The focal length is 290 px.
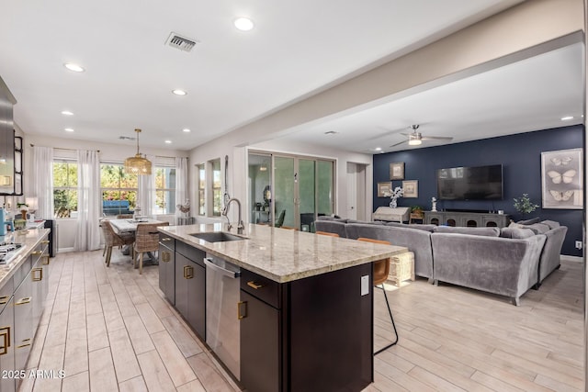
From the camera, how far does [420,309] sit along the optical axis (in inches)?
122

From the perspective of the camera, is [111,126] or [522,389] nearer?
[522,389]

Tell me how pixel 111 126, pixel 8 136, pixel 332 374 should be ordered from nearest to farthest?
pixel 332 374 < pixel 8 136 < pixel 111 126

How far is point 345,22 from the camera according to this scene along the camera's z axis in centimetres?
218

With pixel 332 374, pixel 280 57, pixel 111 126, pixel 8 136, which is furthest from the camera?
pixel 111 126

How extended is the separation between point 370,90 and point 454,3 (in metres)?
1.07

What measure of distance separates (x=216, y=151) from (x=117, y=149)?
8.23 ft

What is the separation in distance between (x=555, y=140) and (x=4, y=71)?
8.64 m

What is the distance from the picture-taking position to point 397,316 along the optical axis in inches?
115

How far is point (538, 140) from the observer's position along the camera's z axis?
19.3 feet

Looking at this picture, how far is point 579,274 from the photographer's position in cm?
452

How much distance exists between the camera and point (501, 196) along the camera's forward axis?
633 centimetres

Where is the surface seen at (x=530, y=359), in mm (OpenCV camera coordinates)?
(1789, 1237, 2164)

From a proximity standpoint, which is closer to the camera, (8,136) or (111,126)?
(8,136)

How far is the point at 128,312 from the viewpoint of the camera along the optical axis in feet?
9.95

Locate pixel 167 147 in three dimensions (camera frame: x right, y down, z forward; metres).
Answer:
(-3.29, -1.27, 7.45)

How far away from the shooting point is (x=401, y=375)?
1976mm

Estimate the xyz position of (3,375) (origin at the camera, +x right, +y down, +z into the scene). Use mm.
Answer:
(-1472, 912, 1449)

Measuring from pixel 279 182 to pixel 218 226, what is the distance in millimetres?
3416

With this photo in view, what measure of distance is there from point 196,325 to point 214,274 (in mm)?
727

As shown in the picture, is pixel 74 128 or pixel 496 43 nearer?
pixel 496 43

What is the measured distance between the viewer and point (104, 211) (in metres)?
6.89

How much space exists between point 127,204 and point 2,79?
4357mm
